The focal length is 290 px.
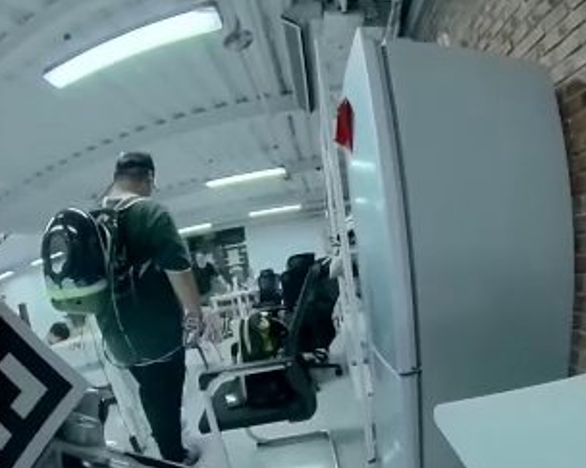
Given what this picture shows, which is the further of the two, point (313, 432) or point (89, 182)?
point (89, 182)

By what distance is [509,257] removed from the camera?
23.08 inches

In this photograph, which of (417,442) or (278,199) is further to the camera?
(278,199)

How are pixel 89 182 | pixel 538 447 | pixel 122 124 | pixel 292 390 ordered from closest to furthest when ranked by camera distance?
pixel 538 447
pixel 292 390
pixel 122 124
pixel 89 182

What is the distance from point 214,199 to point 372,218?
3.387 meters

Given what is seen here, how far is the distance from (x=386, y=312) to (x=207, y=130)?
3202mm

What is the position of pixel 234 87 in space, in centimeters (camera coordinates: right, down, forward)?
(-59.2, -146.1, 299.3)

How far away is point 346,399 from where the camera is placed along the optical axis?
68.28 inches

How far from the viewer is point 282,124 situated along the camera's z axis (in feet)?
11.931

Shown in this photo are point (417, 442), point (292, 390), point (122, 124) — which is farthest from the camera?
point (122, 124)

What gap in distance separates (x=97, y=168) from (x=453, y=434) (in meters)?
4.333

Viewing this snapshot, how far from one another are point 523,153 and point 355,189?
1.628 feet

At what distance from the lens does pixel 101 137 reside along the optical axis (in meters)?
3.262

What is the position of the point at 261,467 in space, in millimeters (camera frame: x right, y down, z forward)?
(-207, 1125, 1144)

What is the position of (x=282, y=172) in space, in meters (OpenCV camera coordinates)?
(-0.134, -0.755, 3.756)

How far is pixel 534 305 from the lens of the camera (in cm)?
56.5

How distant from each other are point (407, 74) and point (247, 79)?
2592 millimetres

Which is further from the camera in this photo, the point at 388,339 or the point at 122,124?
the point at 122,124

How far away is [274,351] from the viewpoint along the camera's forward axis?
3.546 feet

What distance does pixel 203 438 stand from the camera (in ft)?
5.114

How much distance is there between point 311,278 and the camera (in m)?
1.125

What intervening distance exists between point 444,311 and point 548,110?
0.623m

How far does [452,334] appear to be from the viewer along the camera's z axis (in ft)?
1.885
